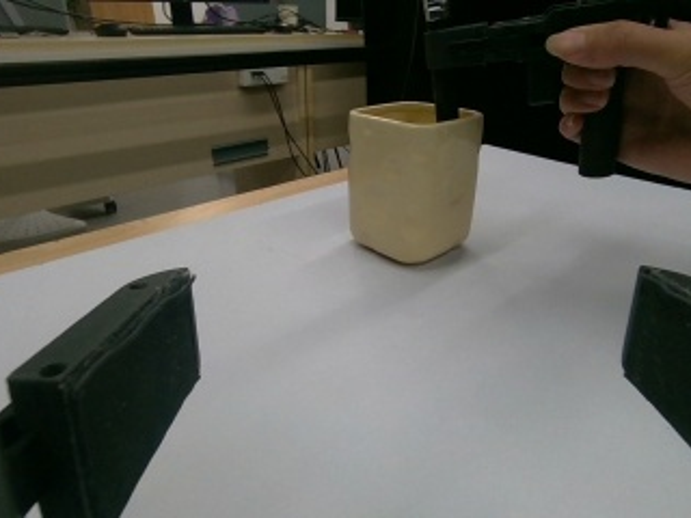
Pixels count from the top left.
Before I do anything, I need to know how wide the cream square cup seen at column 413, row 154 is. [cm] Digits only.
9.9
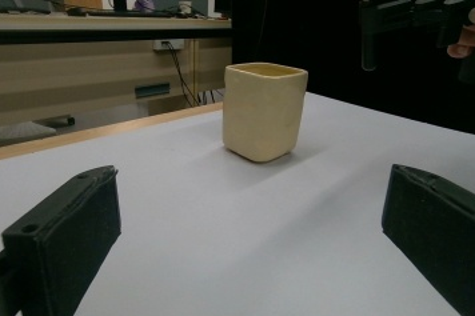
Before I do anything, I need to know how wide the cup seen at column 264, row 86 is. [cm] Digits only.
9.7
